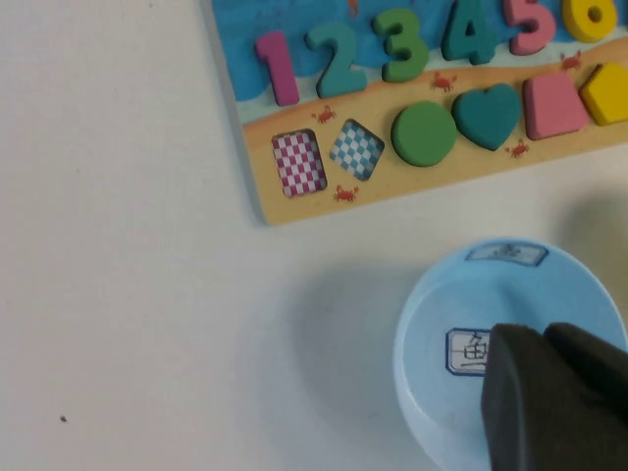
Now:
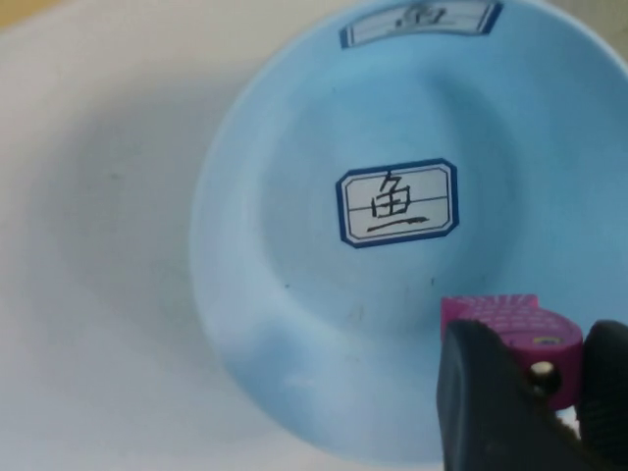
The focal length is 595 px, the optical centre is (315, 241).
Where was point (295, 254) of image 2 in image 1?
[417, 372]
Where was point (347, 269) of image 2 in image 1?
[447, 387]
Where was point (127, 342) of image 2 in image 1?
[310, 411]
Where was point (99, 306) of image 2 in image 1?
[299, 384]
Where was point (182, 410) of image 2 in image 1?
[333, 464]
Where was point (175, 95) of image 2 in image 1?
[365, 271]
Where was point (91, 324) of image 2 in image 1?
[292, 395]
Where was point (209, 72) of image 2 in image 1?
[385, 262]
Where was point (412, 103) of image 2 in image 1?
[491, 297]
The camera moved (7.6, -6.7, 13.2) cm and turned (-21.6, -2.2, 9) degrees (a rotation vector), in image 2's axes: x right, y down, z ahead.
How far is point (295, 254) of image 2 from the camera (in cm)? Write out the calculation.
Same point in image 1: (417, 372)
Lens distortion: small
Corrected for the turn = (417, 372) rotated by (21.6, 2.2, -9) degrees = (442, 126)
Disparity in x = 442 − 295 = 147 px
Pixels from centre = 442 − 315 = 127 px
Depth = (focal length × move right − pixels from centre × move ahead) / disparity = (595 × 7.6 − 127 × 13.2) / 147 = (4522 − 1676.4) / 147 = 2845.6 / 147 = 19.4 cm
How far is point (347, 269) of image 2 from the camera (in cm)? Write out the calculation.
Same point in image 1: (447, 387)
Lens distortion: small
Corrected for the turn = (447, 387) rotated by (21.6, 2.2, -9) degrees = (473, 136)
Disparity in y = 136 − 269 = -133 px
Pixels from centre = 136 − 241 = -105 px
Depth = (focal length × move down − pixels from centre × move ahead) / disparity = (595 × (-6.7) − (-105) × 13.2) / (-133) = (-3986.5 − (-1386)) / (-133) = -2600.5 / (-133) = 19.6 cm
